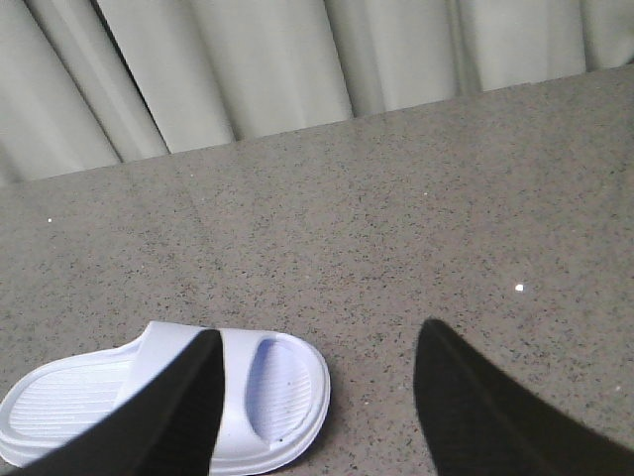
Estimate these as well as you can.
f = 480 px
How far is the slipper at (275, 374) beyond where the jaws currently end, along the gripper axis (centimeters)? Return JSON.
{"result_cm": 17.7}
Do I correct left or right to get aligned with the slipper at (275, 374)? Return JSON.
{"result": "left"}
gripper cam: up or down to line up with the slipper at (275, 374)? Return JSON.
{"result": "down"}
